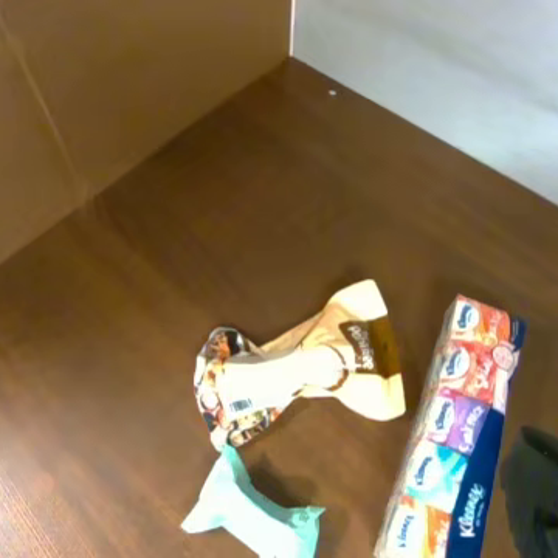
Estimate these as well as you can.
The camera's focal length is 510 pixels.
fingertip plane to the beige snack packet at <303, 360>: 35.9 centimetres
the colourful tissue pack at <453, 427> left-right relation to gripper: right
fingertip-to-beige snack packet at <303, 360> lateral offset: 4.5 centimetres right
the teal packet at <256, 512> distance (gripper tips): 37.9 centimetres
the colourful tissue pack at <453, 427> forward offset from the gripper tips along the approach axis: 28.6 centimetres
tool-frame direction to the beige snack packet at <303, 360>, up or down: down
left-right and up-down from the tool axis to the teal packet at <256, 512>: 0.2 centimetres left and 30.0 centimetres down
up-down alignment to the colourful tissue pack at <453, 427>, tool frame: 25.3 centimetres down
